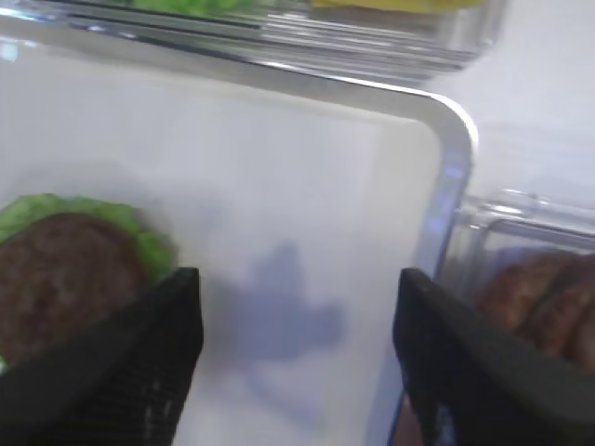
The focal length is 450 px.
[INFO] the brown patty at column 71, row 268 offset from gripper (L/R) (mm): 114 to the left
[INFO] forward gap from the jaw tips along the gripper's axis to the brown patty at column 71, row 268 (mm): 99
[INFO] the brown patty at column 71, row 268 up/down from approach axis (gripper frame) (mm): 44 down
